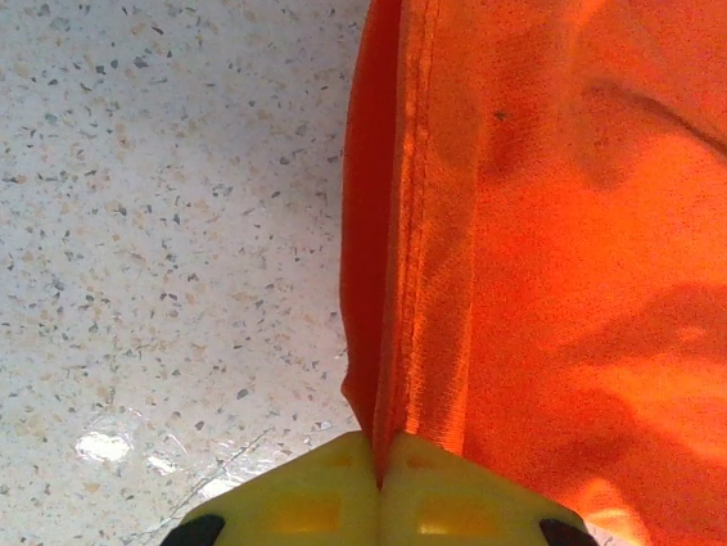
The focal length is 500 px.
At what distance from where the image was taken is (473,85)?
16.5cm

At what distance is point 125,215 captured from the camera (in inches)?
6.43

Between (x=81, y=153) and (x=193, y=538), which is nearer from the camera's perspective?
(x=193, y=538)

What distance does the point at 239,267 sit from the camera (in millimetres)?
170

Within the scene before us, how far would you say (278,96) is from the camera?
0.538 ft

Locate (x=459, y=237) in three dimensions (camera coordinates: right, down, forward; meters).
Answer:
(0.032, -0.012, 0.167)

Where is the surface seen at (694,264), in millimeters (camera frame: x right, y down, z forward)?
(124, -3, 183)

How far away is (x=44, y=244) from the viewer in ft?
0.531

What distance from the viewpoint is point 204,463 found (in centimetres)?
17.7

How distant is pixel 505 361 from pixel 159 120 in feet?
0.467

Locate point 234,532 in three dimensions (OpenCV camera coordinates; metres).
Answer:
(-0.016, 0.032, 0.061)

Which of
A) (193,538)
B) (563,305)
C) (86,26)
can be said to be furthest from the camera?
(563,305)

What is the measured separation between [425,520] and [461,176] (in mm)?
121

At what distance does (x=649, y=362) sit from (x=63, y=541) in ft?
0.729

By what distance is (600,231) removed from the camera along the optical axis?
17.7 cm

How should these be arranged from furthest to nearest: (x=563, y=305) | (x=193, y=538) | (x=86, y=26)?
(x=563, y=305) > (x=86, y=26) > (x=193, y=538)

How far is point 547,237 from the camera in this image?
0.575 ft

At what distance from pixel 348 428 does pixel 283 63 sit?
0.128m

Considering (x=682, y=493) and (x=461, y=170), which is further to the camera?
(x=682, y=493)

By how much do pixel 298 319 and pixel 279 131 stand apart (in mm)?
63

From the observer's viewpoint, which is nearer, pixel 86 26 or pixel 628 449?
pixel 86 26

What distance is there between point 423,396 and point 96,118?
0.449ft

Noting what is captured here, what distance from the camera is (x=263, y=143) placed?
16.5 centimetres
